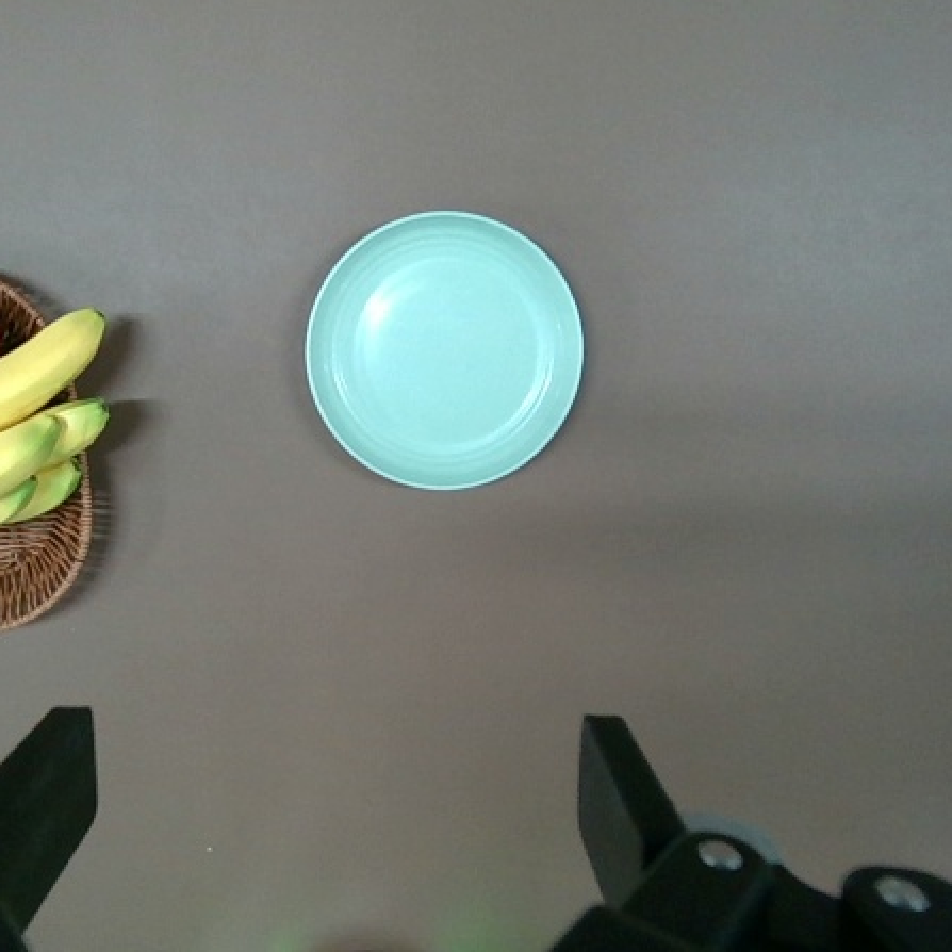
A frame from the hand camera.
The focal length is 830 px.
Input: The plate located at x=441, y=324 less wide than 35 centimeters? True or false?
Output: True.
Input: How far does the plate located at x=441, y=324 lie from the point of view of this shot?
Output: Looking through the camera, the plate located at x=441, y=324 is about 60.9 centimeters away.
